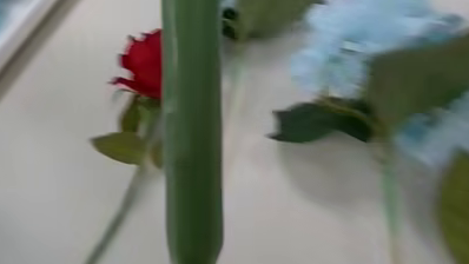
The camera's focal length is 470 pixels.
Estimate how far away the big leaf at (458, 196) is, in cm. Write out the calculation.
Actual size ≈ 7.1 cm
Edge pixels: (458, 152), (458, 263)
Size in the image = 263 - 152 = 111 px
Depth = focal length × actual size / size in the image = 470 × 7.1 / 111 = 30.1 cm
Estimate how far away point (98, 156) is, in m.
0.504
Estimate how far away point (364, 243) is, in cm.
33.2
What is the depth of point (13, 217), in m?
0.525
